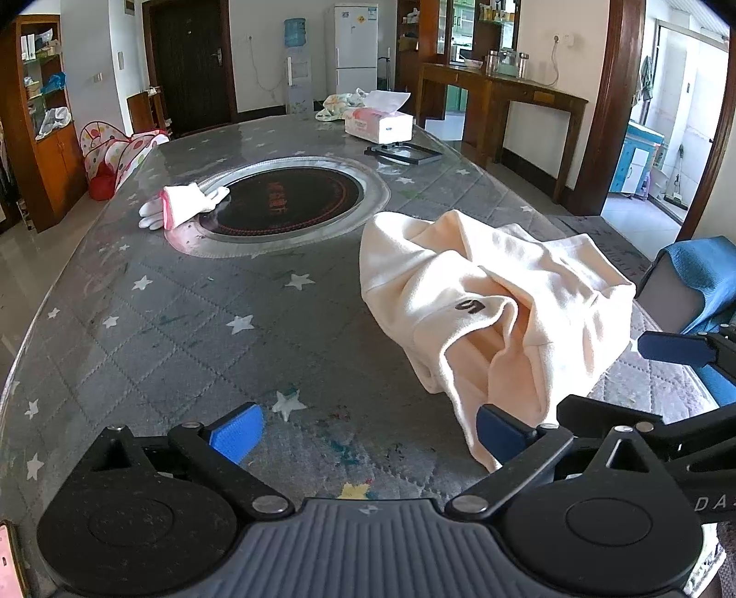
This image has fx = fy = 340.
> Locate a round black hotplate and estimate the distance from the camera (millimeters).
294,202, 427 mm
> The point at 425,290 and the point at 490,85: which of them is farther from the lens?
Looks like the point at 490,85.
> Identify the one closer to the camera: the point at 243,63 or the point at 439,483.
The point at 439,483 is the nearer one.
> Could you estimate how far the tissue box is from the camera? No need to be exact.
It's 556 mm away.
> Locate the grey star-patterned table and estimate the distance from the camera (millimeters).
183,331, 258 mm
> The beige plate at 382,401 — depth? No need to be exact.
No beige plate in view, so I can't say.
